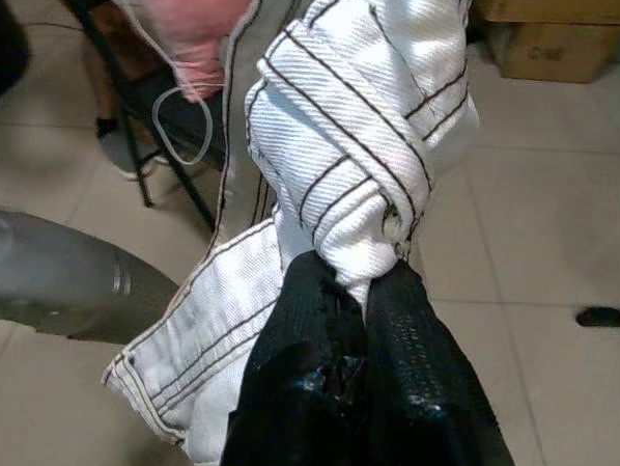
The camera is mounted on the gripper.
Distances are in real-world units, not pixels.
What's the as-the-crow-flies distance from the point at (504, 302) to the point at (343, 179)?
98.9 cm
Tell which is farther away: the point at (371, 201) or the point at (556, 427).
the point at (556, 427)
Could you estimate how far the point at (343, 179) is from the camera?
8.4 cm
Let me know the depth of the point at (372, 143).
8.3 cm
